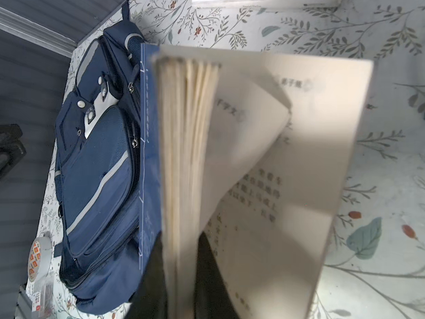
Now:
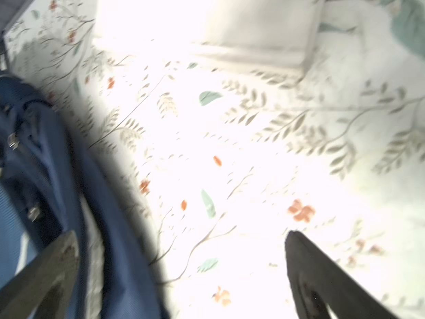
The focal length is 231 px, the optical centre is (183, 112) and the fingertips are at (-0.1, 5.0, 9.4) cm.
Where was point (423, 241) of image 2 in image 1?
[400, 95]
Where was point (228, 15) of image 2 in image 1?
out of view
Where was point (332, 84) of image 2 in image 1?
[355, 10]
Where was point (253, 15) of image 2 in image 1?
out of view
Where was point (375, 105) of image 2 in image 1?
[382, 19]
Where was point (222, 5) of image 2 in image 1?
out of view
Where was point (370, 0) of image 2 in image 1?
out of view
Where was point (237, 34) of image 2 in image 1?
out of view
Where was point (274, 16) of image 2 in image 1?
out of view
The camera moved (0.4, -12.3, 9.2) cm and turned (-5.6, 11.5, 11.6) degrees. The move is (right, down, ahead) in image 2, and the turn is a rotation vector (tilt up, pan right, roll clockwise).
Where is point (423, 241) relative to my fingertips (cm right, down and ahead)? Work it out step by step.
Same point in image 1: (400, 95)
Lens distortion: small
With the camera's turn undone = (400, 95) rotated by (5.6, -11.5, -11.6) degrees = (320, 42)
Parallax in y = 42 - 241 = -199 px
Pixels from centre = 42 - 112 = -70 px
Depth = (focal length * move down - pixels from centre * move ahead) / parallax = (231 * (-12.3) - (-70) * 9.2) / (-199) = (-2841.3 - (-644)) / (-199) = -2197.3 / (-199) = 11.0 cm
Right of the camera ≈ 11.5 cm
Down from the camera ≈ 5.7 cm
Offset = (right, down, depth) - fingertips = (11.5, 5.7, 11.0) - (-0.1, 5.0, 9.4) = (11.6, 0.7, 1.6) cm
If I closed now, would that point be between the fingertips? no
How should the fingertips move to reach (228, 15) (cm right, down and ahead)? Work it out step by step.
Same point in image 1: out of view, so can't triangulate
Depth by eye ≈ 16.3 cm
Right of the camera ≈ 3.1 cm
Down from the camera ≈ -6.4 cm
Offset = (right, down, depth) - fingertips = (3.1, -6.4, 16.3) - (-0.1, 5.0, 9.4) = (3.2, -11.4, 6.9) cm
If I closed now, would that point be between the fingertips? no
